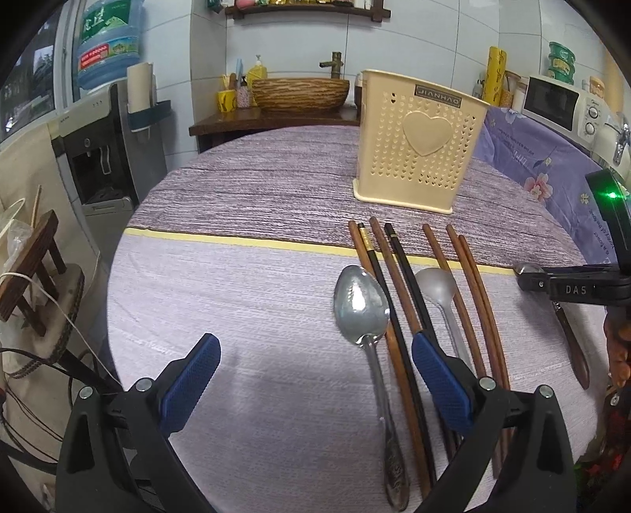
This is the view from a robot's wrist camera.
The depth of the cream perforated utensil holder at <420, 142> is 21 centimetres.
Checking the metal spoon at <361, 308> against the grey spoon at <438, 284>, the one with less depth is the metal spoon.
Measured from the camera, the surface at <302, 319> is 16 centimetres away.
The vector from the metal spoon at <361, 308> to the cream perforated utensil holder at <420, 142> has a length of 19 centimetres.
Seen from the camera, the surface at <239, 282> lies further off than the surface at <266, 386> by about 6 centimetres.
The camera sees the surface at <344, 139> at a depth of 48 centimetres.
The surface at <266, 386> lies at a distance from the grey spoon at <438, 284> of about 15 centimetres.
